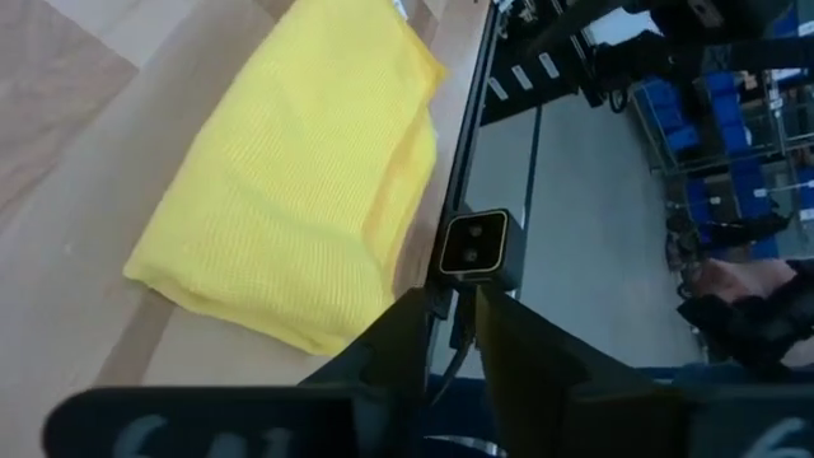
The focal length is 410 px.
Input: Camera view: the yellow towel near x=270, y=246 left or right of the gripper?
Output: left
Input: Along the approach direction, how far must the gripper still advance to reach the yellow towel near x=270, y=246?
Output: 6 centimetres
